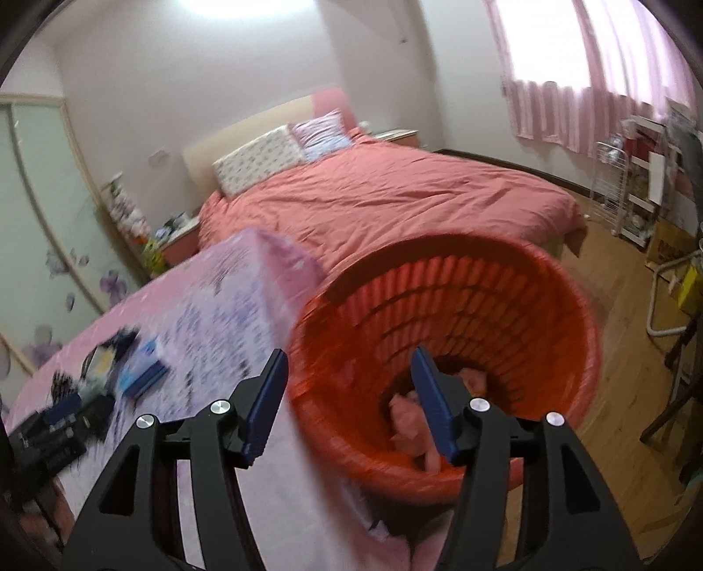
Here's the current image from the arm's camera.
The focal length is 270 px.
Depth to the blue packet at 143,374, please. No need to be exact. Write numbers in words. Two hundred seventeen millimetres.
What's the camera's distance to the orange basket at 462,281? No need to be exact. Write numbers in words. Three hundred twenty-three millimetres.
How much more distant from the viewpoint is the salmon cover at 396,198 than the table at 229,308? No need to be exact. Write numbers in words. Seven hundred twenty-four millimetres.
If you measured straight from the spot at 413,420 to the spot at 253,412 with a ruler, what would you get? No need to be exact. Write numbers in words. Three hundred sixteen millimetres.
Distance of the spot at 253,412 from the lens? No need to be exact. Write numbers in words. Seventy-five millimetres.
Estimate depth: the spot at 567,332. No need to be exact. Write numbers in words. One hundred seventy-six millimetres.
